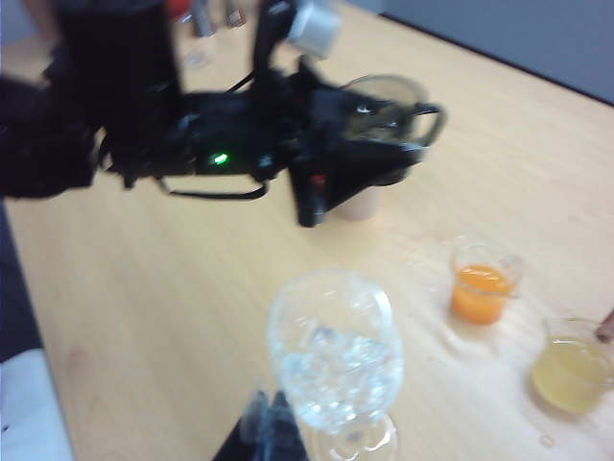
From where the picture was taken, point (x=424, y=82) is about 738 mm away.
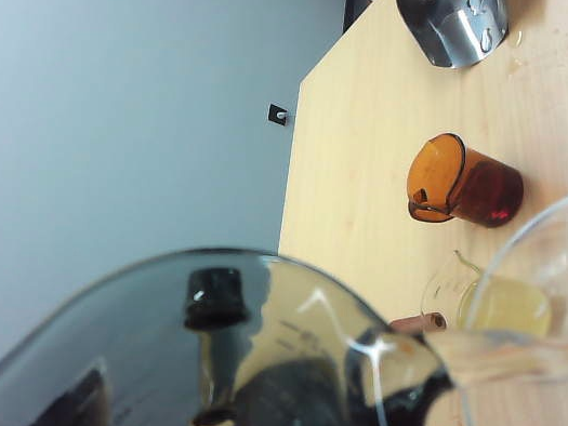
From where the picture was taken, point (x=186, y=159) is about 1897 mm away.
